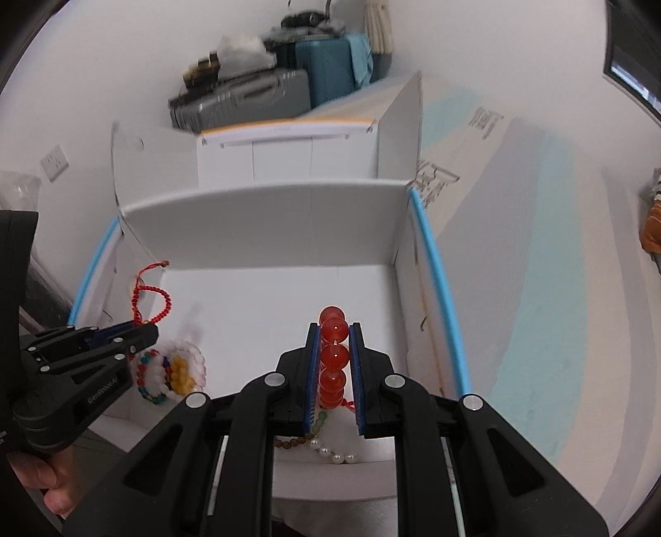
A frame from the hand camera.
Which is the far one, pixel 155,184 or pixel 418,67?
Pixel 418,67

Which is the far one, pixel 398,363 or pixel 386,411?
Pixel 398,363

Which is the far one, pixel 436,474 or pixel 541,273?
Pixel 541,273

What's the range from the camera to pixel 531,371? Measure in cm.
21.5 cm

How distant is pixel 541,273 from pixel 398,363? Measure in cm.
28.0 cm

